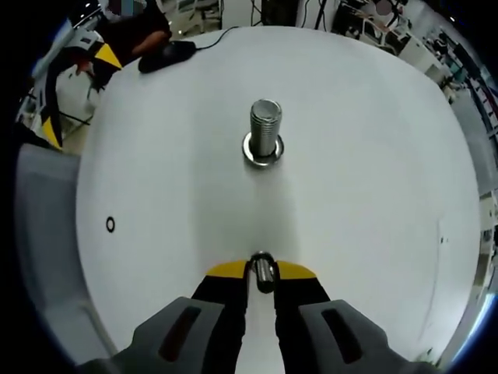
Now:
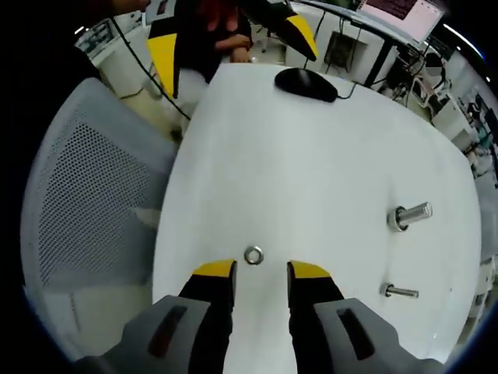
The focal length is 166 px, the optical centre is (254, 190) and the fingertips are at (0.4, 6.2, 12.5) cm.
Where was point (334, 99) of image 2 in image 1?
[193, 53]
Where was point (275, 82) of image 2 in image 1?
[139, 70]
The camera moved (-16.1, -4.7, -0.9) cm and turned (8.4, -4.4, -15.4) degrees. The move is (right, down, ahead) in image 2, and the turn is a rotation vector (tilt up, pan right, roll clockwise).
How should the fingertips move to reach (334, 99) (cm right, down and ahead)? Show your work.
In image 1: (193, 53)
Lens distortion: too large to triangulate
Depth by eye ≈ 22.3 cm
Right of the camera ≈ 13.2 cm
Down from the camera ≈ -15.2 cm
Offset = (right, down, depth) − fingertips = (13.2, -15.2, 22.3) − (0.4, 6.2, 12.5) = (12.8, -21.4, 9.8) cm
Between the fingers? no
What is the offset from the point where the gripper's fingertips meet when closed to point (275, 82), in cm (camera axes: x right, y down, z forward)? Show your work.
In image 1: (139, 70)
Lens distortion: too large to triangulate
Depth by eye ≈ 23.1 cm
Right of the camera ≈ 3.5 cm
Down from the camera ≈ -17.8 cm
Offset = (right, down, depth) − fingertips = (3.5, -17.8, 23.1) − (0.4, 6.2, 12.5) = (3.1, -24.0, 10.6) cm
Between the fingers? no
